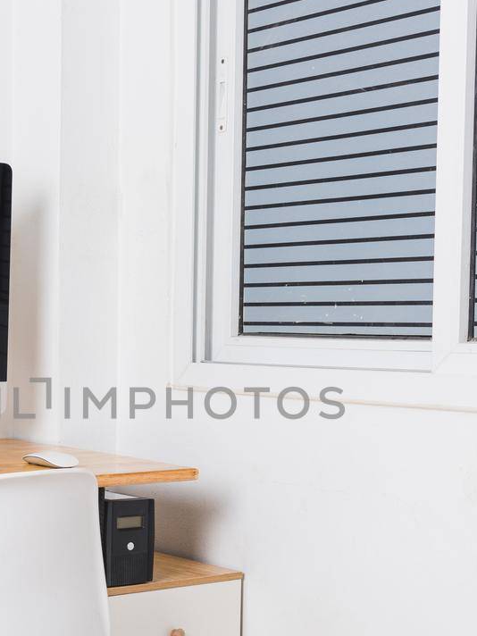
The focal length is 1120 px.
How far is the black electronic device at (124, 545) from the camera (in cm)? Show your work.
Endpoints: (126, 494), (126, 586)
True size ~ 16.5 cm
Size in the image = 586 - 494 = 92 px
Distance from the camera = focal length * true size / size in the image = 1120 * 16.5 / 92 = 200.9 cm
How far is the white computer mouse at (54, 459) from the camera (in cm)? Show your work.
Endpoints: (23, 459), (78, 459)
True size ~ 9.5 cm
Size in the image = 78 - 23 = 55 px
Distance from the camera = focal length * true size / size in the image = 1120 * 9.5 / 55 = 193.5 cm
